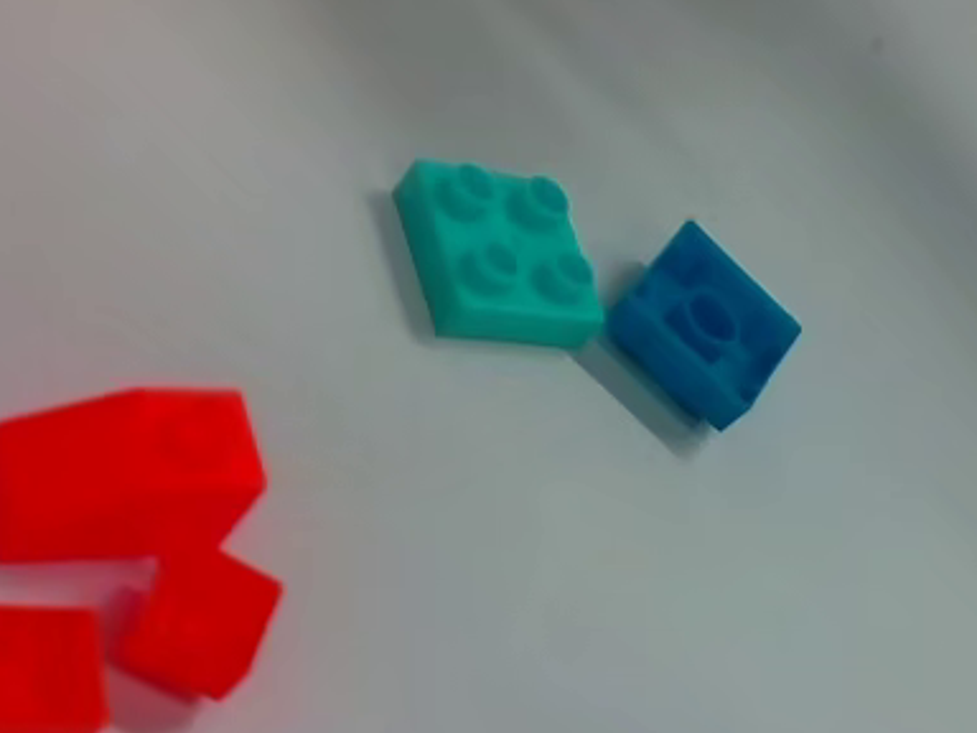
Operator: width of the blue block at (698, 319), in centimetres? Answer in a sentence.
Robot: For the blue block at (698, 319), the width is 3.0 centimeters.
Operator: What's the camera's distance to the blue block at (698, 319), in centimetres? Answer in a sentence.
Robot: The blue block at (698, 319) sits 29.8 centimeters from the camera.
